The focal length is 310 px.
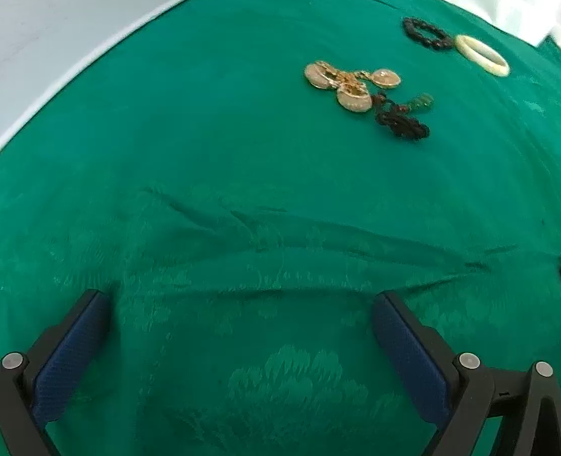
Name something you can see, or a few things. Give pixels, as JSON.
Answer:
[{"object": "black bead bracelet", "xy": [426, 33]}, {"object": "cream bangle", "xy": [482, 53]}]

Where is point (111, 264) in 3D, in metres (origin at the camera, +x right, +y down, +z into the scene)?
(-0.065, 0.016, 0.109)

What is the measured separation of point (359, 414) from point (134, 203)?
0.402 ft

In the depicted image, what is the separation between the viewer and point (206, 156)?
146 millimetres

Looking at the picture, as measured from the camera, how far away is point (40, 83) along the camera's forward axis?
14.9cm

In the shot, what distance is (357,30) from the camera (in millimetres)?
259

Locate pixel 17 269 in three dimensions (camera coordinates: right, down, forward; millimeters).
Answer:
(-114, 21, 101)

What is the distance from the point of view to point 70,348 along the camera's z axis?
0.069 m

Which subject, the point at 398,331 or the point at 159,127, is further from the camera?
the point at 159,127

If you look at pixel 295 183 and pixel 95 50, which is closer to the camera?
pixel 295 183

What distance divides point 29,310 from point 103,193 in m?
0.065

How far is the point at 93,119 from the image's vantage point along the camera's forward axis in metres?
0.155

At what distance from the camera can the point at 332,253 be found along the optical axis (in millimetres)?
123

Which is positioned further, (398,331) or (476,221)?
(476,221)

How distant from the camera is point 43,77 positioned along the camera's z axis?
14.9 centimetres

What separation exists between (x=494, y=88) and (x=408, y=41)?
0.104 meters

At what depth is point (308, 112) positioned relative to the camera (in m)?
0.173

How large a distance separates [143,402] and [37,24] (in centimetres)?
22.2
